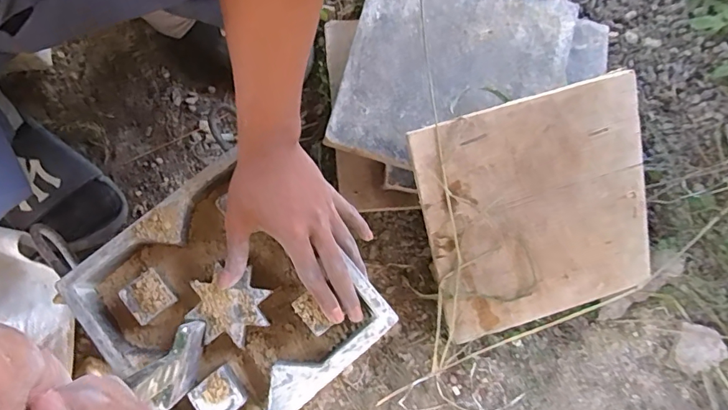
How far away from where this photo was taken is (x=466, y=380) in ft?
1.846

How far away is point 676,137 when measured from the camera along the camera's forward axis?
0.648m

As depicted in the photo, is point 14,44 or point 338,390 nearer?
point 14,44

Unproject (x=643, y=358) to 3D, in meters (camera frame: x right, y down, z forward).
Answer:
(0.324, 0.180, 0.592)

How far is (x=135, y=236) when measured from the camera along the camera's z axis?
0.422 metres

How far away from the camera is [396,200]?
1.899 ft

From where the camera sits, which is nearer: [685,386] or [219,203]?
[219,203]

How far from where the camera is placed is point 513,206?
526 millimetres

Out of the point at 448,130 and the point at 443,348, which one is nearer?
the point at 448,130

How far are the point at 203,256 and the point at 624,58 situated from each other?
59.3 centimetres

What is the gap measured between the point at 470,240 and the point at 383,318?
153 mm

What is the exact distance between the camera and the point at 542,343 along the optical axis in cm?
59.1

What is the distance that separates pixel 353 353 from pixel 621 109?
37.0 cm

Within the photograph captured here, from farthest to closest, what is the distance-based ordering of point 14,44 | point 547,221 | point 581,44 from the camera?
1. point 581,44
2. point 547,221
3. point 14,44

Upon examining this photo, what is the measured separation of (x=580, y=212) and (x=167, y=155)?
1.635 feet

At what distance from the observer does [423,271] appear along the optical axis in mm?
586

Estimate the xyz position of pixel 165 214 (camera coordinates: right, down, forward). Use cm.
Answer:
(-18.9, 1.0, 42.8)

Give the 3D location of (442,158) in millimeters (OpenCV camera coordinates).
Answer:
(78, -47, 498)

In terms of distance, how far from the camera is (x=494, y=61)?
569 mm

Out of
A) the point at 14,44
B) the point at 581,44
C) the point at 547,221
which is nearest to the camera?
the point at 14,44

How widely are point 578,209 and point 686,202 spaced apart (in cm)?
18.6

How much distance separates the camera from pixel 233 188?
41.3 centimetres

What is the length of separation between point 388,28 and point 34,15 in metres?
0.365
